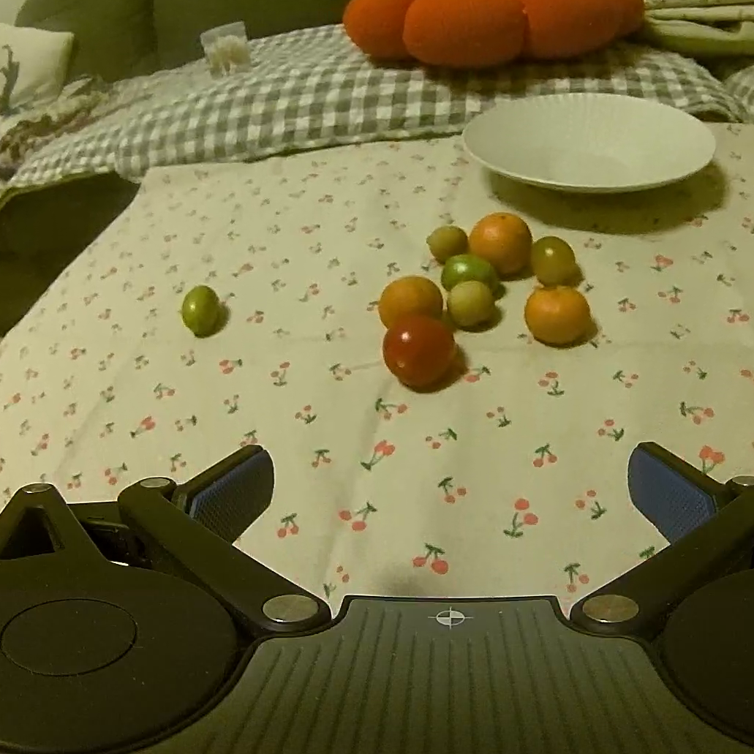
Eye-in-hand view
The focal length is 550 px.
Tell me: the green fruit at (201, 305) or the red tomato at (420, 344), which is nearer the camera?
the red tomato
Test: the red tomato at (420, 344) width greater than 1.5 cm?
yes
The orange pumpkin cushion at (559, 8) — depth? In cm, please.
49.4 cm
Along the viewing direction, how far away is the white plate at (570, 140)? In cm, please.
49.3 cm
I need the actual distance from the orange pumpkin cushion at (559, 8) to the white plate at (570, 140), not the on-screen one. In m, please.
0.153 m
